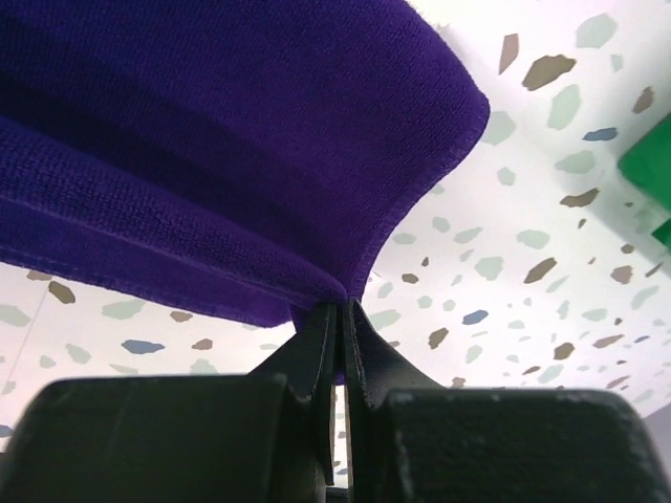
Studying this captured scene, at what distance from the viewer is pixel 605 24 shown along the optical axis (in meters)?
0.150

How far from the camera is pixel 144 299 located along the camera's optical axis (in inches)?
7.51

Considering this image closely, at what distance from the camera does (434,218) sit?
0.193m

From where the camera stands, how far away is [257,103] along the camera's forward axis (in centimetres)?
14.6

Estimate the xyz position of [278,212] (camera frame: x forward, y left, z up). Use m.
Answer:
(0.166, 0.026, 0.018)

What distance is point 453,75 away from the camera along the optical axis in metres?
0.141

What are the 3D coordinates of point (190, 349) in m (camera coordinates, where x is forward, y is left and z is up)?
(0.219, 0.082, -0.049)

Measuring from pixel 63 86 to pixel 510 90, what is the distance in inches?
6.22

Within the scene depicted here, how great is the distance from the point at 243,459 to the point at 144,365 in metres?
0.220

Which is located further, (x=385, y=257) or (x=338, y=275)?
(x=385, y=257)

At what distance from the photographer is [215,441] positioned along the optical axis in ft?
0.100

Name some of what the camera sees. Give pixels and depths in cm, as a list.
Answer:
- purple towel (241, 157): 15.7 cm

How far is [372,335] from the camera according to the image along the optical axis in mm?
105

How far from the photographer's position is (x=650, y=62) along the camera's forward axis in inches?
6.40

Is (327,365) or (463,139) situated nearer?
(327,365)

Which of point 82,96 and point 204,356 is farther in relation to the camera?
point 204,356

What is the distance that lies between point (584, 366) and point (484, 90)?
25.3 centimetres

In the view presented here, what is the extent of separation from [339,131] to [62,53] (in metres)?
0.091
